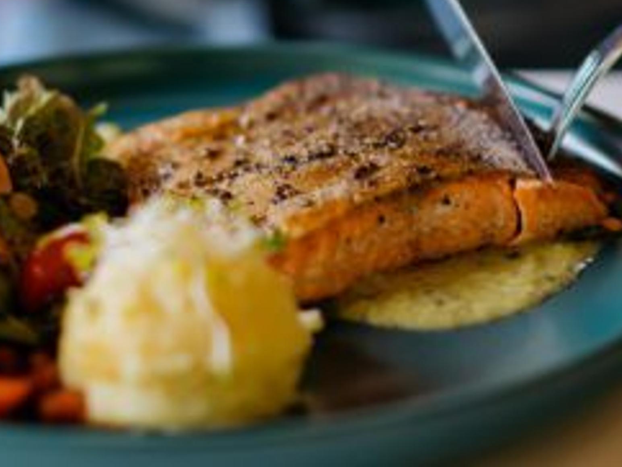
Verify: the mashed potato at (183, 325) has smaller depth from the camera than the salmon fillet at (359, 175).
yes

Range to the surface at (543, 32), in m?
0.990 metres

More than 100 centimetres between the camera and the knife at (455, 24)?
no

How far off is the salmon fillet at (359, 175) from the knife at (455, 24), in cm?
11.2 centimetres

